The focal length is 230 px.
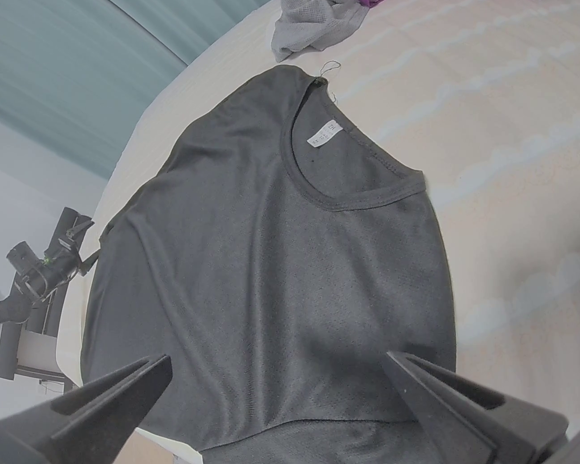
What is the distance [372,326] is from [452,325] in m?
0.043

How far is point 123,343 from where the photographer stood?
26.2 centimetres

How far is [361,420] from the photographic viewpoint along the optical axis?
3.92 inches

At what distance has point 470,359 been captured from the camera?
0.092 meters

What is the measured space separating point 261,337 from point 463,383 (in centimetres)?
12.6

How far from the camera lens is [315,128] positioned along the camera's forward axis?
0.709 feet

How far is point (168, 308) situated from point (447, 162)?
287 mm

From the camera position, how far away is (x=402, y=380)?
7.4 cm

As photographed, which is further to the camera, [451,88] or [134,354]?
[134,354]

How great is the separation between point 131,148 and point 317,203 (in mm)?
1094

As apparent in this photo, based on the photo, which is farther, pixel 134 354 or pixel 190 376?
pixel 134 354

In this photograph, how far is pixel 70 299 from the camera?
57.6cm

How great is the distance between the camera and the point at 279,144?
0.233m

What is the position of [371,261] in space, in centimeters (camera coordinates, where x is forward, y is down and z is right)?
(13.9, 1.8, 5.1)

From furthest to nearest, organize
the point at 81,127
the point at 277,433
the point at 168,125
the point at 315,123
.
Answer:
1. the point at 81,127
2. the point at 168,125
3. the point at 315,123
4. the point at 277,433

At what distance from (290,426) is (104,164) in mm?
2753

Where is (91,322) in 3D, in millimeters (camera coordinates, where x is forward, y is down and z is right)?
(360, 185, -411)

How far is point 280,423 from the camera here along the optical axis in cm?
11.9

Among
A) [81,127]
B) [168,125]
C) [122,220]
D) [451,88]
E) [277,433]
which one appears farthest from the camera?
[81,127]

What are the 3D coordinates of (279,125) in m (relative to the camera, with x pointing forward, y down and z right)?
(0.246, -0.119, -0.010)

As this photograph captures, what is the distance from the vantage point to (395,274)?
0.419 ft

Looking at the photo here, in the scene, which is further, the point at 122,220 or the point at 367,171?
the point at 122,220

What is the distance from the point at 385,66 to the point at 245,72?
0.312 m
